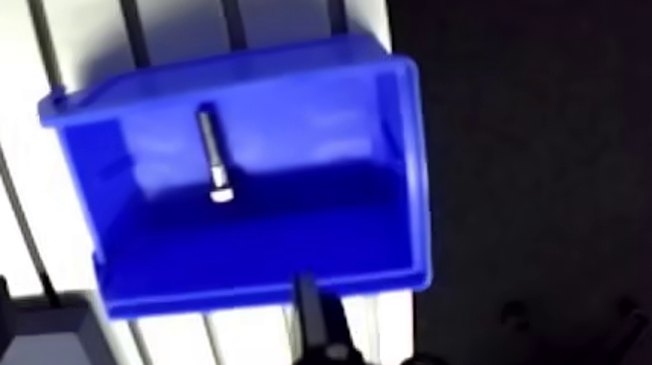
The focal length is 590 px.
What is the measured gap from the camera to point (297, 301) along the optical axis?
150mm

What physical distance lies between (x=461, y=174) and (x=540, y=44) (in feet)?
1.150

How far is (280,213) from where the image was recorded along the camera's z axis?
313mm

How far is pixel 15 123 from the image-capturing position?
0.951ft

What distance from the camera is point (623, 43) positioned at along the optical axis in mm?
1204

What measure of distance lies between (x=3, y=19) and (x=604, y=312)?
166.4cm

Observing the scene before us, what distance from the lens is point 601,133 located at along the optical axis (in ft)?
4.252

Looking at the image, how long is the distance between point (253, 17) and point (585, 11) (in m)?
1.128

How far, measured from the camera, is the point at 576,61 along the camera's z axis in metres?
1.220

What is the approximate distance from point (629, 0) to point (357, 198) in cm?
116.9

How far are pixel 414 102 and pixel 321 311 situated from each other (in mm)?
104

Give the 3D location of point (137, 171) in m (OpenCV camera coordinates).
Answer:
(-0.101, -0.007, 0.304)

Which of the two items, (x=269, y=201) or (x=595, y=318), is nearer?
(x=269, y=201)

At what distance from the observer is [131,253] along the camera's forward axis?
0.292 m

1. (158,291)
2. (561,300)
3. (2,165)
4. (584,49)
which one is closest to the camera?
(158,291)

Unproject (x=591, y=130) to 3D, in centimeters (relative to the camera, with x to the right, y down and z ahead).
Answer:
(64.0, -13.2, 129.2)

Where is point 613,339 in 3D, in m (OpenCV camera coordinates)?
(0.889, 0.457, 1.577)

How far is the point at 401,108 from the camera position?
0.743 feet

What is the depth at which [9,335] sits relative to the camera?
0.153m

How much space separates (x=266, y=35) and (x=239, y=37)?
0.051ft

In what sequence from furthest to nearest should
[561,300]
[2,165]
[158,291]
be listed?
1. [561,300]
2. [2,165]
3. [158,291]

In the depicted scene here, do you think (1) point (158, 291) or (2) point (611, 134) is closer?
(1) point (158, 291)

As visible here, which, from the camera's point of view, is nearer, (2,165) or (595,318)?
(2,165)
